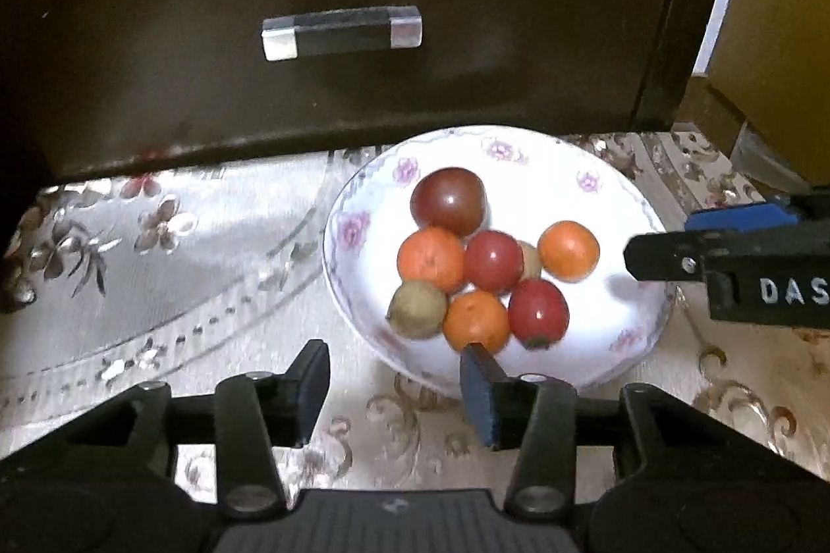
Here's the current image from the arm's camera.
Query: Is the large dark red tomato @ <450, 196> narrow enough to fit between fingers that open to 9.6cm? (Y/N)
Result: Y.
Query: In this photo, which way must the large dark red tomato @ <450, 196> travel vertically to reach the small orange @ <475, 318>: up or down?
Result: Down.
